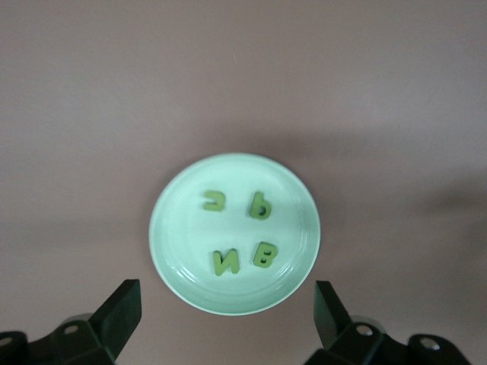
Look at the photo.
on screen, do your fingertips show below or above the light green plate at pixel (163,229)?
below
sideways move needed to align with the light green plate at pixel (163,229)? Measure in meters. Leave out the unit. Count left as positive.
0.087
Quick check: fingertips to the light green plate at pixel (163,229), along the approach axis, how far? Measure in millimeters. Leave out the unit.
186
